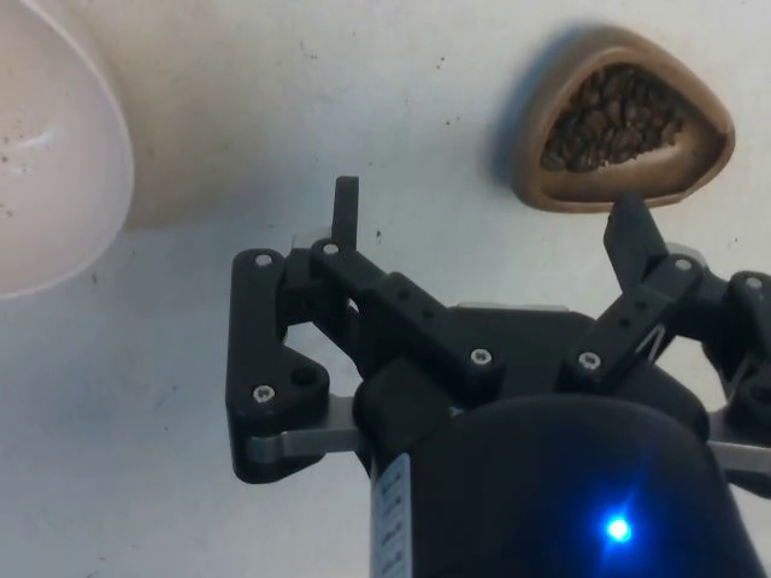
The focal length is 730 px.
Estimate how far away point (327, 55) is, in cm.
27.7
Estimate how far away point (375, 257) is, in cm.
34.0
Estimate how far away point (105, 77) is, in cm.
22.5
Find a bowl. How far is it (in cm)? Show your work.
Pixel: (667, 174)
Edge pixels: (522, 119), (730, 119)
Size in pixels = 730 − 522 = 208 px
Physical size ≈ 8.4 cm
Distance from the camera = focal length × physical size / size in pixels = 730 × 8.4 / 208 = 29.5 cm
